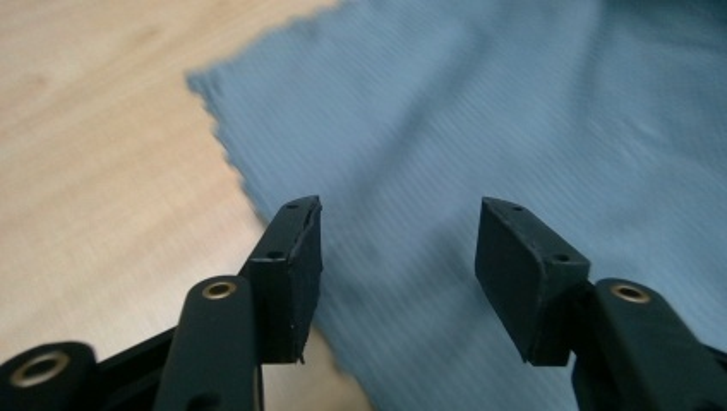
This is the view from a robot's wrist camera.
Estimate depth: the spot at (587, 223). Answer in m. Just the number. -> 0.117
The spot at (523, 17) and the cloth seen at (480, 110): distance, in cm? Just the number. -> 6.5
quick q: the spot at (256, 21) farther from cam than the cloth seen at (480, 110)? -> yes
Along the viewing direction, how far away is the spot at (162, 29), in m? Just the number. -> 0.168
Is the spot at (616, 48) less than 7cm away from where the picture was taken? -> no
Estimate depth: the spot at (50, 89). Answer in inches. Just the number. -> 5.9
